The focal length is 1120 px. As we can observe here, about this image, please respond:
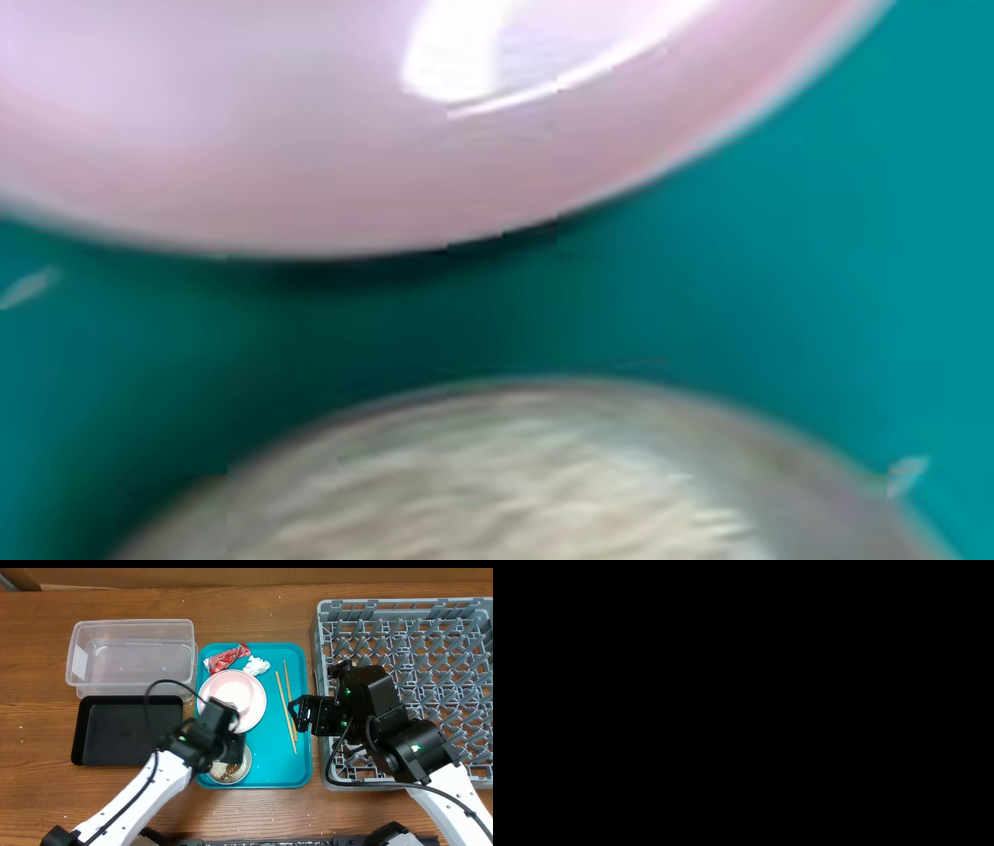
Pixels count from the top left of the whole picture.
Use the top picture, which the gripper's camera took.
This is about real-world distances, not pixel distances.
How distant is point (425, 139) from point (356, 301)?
2.8 cm

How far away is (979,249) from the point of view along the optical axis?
0.549 ft

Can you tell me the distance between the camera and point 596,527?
0.160m

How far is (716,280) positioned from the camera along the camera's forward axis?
16.5 centimetres

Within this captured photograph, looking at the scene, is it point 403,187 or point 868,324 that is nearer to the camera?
point 403,187

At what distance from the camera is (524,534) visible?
0.524 feet

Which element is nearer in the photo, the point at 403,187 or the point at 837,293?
the point at 403,187

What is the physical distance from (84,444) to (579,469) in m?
0.068

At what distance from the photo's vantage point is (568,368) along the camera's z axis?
164 millimetres

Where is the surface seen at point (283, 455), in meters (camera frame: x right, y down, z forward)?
(-0.029, 0.025, 0.162)

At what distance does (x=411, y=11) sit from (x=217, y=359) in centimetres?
5.4

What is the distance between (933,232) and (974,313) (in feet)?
0.049

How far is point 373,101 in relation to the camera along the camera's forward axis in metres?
0.149

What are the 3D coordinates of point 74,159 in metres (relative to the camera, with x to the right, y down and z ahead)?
(-0.049, -0.014, 0.143)

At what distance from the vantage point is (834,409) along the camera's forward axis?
0.167 m

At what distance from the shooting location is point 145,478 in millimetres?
162

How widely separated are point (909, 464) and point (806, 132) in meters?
0.055

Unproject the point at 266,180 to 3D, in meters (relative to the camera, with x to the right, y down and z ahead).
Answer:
(-0.028, -0.012, 0.145)

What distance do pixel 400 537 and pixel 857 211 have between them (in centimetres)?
8.3

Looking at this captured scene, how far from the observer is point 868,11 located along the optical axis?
0.539ft
